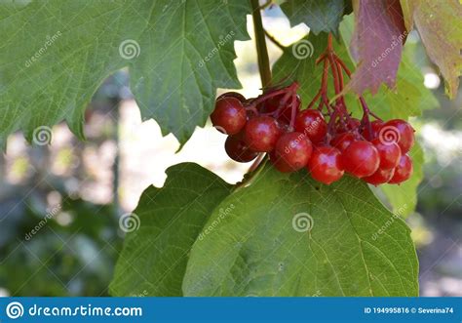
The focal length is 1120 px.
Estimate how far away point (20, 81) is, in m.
0.26
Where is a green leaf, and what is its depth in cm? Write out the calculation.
Position in the image: (304, 243)
Edges: (195, 243), (411, 241)
Size in pixels = √((411 − 195)² + (243 − 241)²) = 216 px
Physical size ≈ 5.4 cm
Depth = focal length × physical size ÷ size in pixels = 1120 × 5.4 ÷ 216 = 28.0 cm
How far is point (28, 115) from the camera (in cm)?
25.9
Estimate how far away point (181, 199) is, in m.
0.29
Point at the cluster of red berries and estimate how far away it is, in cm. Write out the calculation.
Position in the image: (316, 132)
Edges: (212, 112), (407, 151)
Size in pixels = √((407 − 212)² + (151 − 112)²) = 199 px
Physical size ≈ 4.8 cm
Depth = focal length × physical size ÷ size in pixels = 1120 × 4.8 ÷ 199 = 27.0 cm
